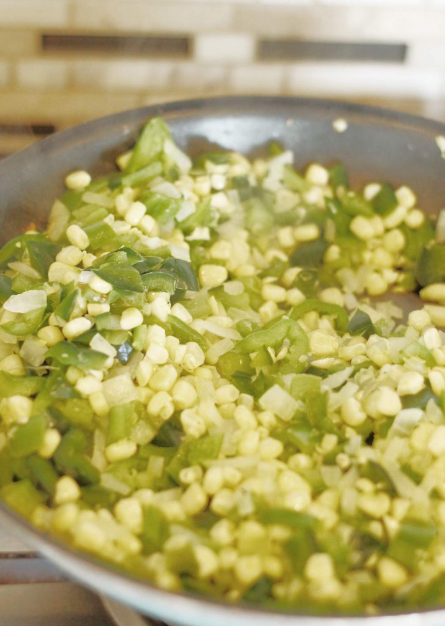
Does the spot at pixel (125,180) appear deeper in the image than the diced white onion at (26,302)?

yep

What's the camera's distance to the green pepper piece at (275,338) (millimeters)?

337

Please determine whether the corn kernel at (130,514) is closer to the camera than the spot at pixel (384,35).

yep

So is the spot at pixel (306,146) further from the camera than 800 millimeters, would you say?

nope

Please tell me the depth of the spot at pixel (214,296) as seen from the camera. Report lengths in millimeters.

362

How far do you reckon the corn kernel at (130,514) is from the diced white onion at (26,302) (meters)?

0.08

